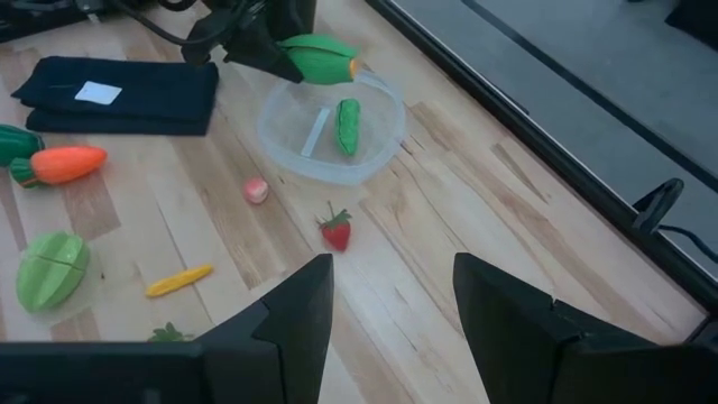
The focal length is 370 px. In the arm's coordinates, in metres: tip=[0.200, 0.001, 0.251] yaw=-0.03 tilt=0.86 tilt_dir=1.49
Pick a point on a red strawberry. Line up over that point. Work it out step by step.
Red strawberry: at (334, 228)
Going straight down, the gripper lands at: (352, 361)
Error right in the image ~ -0.022 m
Error up in the image ~ 0.131 m
Image right, in the arm's axes = (cos(yaw), sin(yaw)) = (cos(-0.03), sin(-0.03)) = (1.000, -0.030)
Image up, in the arm's axes = (-sin(yaw), cos(yaw)) = (0.030, 1.000)
Move = error right * image right + error up * image up = -0.022 * (1.000, -0.030) + 0.131 * (0.030, 1.000) = (-0.018, 0.132) m
Target = tip + move = (0.200, 0.001) + (-0.018, 0.132) = (0.182, 0.133) m
Distance to move = sqrt((-0.018)**2 + 0.132**2) = 0.133 m
Lined up before moving (within 0.02 m)? 0.133 >= 0.02, so no
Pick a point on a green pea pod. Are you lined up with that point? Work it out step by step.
Green pea pod: at (350, 107)
Going straight down, the gripper lands at: (352, 361)
Error right in the image ~ -0.008 m
Error up in the image ~ 0.303 m
Image right, in the arm's axes = (cos(yaw), sin(yaw)) = (cos(-0.03), sin(-0.03)) = (1.000, -0.030)
Image up, in the arm's axes = (-sin(yaw), cos(yaw)) = (0.030, 1.000)
Move = error right * image right + error up * image up = -0.008 * (1.000, -0.030) + 0.303 * (0.030, 1.000) = (0.001, 0.303) m
Target = tip + move = (0.200, 0.001) + (0.001, 0.303) = (0.201, 0.304) m
Distance to move = sqrt(0.001**2 + 0.303**2) = 0.303 m
Lined up (within 0.02 m)? 0.303 >= 0.02, so no
